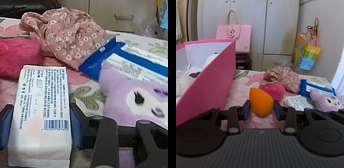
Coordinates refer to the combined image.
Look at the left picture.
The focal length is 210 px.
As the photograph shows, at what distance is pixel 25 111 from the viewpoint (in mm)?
129

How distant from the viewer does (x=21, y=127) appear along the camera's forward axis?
12.0 centimetres

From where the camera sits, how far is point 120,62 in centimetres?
21.9

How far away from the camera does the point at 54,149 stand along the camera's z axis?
0.379 feet

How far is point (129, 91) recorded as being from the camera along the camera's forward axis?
0.520 ft

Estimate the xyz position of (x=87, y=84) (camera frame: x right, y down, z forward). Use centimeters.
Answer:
(0.4, 0.1, 21.7)

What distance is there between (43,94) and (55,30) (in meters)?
0.104

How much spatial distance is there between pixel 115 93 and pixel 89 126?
0.060 meters

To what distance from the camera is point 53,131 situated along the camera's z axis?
0.399 ft

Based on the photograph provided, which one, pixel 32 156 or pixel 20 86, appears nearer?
pixel 32 156

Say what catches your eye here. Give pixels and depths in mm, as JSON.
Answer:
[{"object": "purple plush", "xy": [158, 104], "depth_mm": 148}, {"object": "white tissue pack", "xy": [41, 110], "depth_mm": 132}]

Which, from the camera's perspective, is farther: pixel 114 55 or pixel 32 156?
pixel 114 55

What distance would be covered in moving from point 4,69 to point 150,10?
97.5 centimetres

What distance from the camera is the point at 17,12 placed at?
29.67 inches

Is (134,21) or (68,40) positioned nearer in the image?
(68,40)

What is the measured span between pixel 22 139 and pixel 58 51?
12.5 cm

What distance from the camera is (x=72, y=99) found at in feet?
0.655

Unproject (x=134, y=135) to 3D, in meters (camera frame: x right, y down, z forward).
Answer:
(0.023, 0.023, 0.093)
